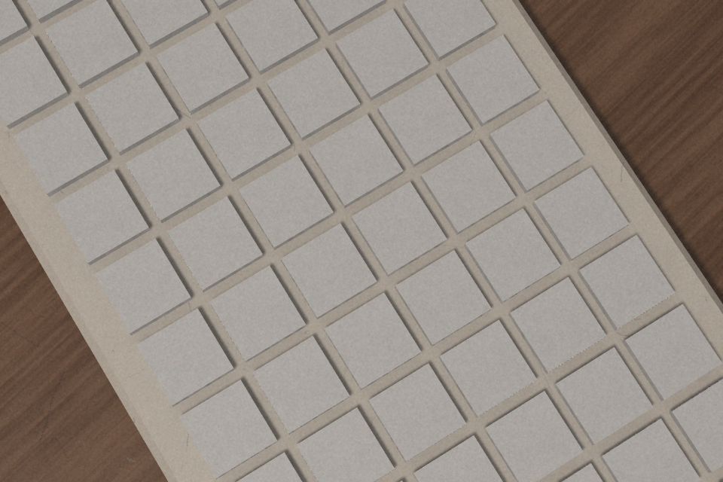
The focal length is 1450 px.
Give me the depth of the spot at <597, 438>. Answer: about 12.8in
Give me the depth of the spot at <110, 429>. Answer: about 13.4in
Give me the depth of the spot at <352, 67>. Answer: about 13.4in
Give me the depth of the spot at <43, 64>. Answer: about 13.4in
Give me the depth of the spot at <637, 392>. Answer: about 12.9in
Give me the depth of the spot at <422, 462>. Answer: about 12.8in
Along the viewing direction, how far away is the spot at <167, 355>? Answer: about 12.8in
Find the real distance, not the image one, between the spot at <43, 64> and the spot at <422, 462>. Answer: about 5.0in
